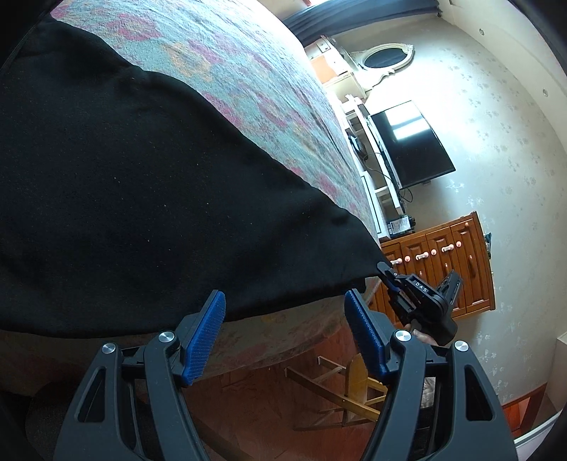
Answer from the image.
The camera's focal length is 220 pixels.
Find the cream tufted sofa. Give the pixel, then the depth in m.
not visible
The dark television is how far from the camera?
1.43 m
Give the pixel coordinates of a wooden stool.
<351, 387>
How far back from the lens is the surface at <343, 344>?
1.20 m
